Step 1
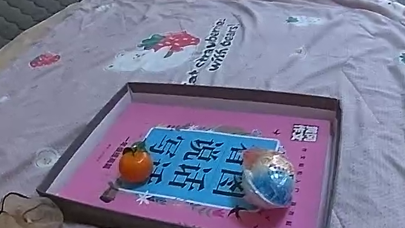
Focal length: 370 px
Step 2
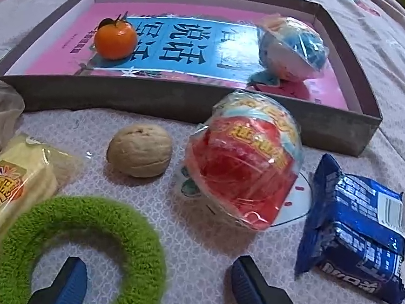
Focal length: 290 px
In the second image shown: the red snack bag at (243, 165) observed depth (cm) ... 11
